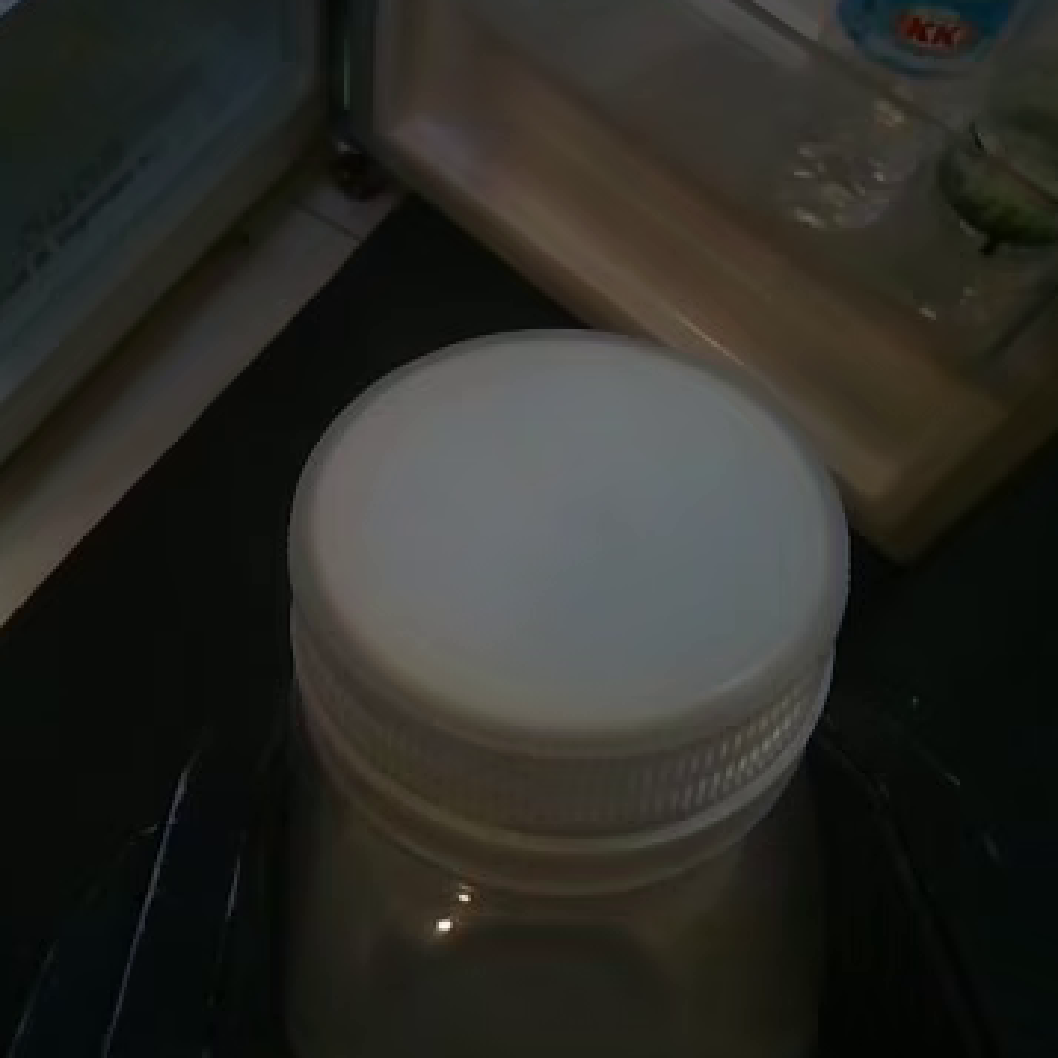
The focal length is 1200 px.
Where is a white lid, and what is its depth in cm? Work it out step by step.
Pixel: (573, 546)
Opposite edges: (294, 585), (843, 585)
Span in the image = 843 - 294 = 549 px
Physical span ≈ 3.4 cm
Depth = focal length * physical span / span in the image = 1200 * 3.4 / 549 = 7.4 cm
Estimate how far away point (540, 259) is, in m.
0.47
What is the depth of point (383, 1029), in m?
0.08
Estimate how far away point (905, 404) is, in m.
0.40
